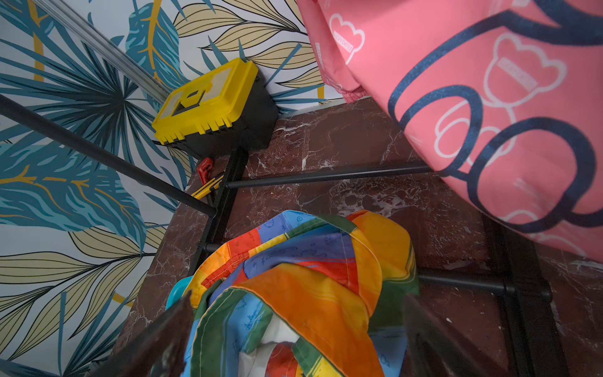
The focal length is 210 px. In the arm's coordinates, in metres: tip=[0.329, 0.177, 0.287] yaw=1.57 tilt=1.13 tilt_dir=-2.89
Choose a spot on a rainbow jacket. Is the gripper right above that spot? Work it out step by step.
Rainbow jacket: at (313, 280)
Spot straight below the gripper: (345, 320)
Gap right in the picture ≈ -0.021 m
Gap up in the picture ≈ 0.025 m
Picture right, in the arm's axes = (cos(yaw), sin(yaw)) = (cos(1.57), sin(1.57)) = (0.001, 1.000)
Picture up, in the arm's axes = (-sin(yaw), cos(yaw)) = (-1.000, 0.001)
Move = gap right * picture right + gap up * picture up = -0.021 * (0.001, 1.000) + 0.025 * (-1.000, 0.001) = (-0.025, -0.021) m
Goal = tip + move = (0.329, 0.177) + (-0.025, -0.021) = (0.304, 0.156) m
Length of the move = sqrt((-0.025)^2 + (-0.021)^2) = 0.033 m
Lined up (within 0.02 m)? 0.033 >= 0.02, so no
